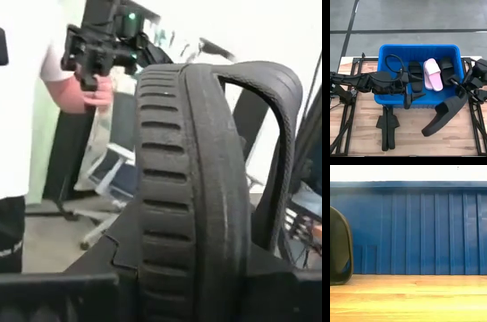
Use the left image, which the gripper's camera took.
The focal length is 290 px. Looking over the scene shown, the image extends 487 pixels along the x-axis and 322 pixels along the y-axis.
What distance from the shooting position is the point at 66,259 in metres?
1.957

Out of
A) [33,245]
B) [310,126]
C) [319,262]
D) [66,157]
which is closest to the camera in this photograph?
[310,126]

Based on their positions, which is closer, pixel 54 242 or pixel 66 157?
pixel 54 242

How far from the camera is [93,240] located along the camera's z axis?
2281mm

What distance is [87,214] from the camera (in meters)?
2.515

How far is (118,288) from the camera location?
0.035 metres

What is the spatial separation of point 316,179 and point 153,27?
170.6cm

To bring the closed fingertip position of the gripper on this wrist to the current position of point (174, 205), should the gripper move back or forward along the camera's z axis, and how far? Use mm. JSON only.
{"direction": "back", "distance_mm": 48}

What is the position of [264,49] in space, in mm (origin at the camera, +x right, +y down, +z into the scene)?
(1265, -1372, 3667)

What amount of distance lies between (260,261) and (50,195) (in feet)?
8.815

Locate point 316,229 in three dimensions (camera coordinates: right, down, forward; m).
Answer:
(0.830, 0.368, 1.623)

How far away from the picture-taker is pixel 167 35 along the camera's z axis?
2.594 m

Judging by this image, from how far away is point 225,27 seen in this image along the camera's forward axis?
3762 millimetres

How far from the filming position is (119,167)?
200.8 cm

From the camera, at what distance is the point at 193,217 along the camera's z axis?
0.201ft

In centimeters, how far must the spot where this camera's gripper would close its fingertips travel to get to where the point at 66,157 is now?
245.5

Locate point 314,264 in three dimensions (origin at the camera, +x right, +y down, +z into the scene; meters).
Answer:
(0.820, 0.555, 1.621)

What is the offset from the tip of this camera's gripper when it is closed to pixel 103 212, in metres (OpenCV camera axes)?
(-0.509, 0.430, 2.410)

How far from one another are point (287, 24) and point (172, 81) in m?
4.117

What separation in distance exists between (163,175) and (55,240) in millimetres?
2289

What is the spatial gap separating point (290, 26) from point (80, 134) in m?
2.866

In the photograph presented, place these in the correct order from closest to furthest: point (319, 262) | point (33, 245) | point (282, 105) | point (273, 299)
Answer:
point (273, 299)
point (282, 105)
point (319, 262)
point (33, 245)

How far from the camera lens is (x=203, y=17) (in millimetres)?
3722

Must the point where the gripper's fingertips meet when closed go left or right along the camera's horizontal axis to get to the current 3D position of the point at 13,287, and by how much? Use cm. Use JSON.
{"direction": "left", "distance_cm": 2.0}

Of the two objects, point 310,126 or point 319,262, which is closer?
point 310,126

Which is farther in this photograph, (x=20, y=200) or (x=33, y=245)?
(x=33, y=245)

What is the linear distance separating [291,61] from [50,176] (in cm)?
309.3
